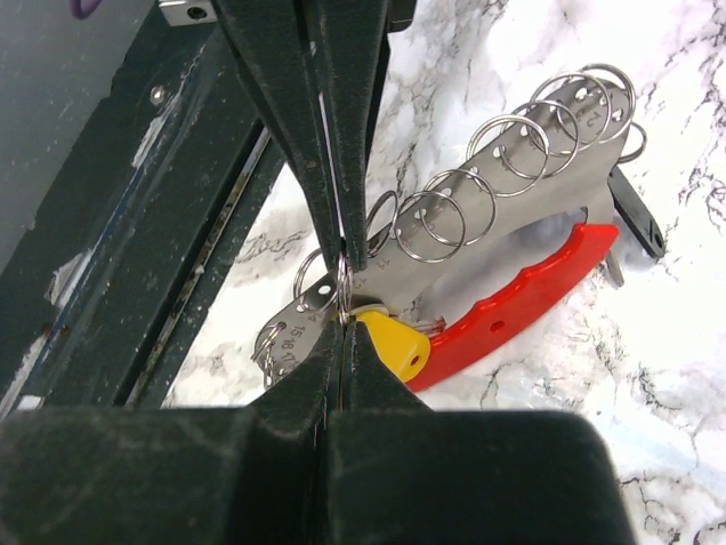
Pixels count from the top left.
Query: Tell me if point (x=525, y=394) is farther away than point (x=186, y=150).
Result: no
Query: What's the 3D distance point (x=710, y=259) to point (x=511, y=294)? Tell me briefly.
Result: Straight-line distance, point (x=710, y=259) to point (x=511, y=294): 91 mm.
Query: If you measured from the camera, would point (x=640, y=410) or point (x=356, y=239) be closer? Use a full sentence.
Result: Between point (x=640, y=410) and point (x=356, y=239), the one closer to the camera is point (x=356, y=239).
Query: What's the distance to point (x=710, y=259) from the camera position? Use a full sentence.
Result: The distance between the lens and point (x=710, y=259) is 183 mm.
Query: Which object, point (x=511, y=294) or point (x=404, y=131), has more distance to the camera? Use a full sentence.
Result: Given point (x=511, y=294) and point (x=404, y=131), the farther one from the lens is point (x=404, y=131).
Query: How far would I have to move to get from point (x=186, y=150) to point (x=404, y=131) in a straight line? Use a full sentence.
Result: Point (x=404, y=131) lies at a distance from point (x=186, y=150) of about 136 mm.
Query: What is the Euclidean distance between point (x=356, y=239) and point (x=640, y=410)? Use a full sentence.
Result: In the real scene, point (x=356, y=239) and point (x=640, y=410) are separated by 139 mm, point to point.
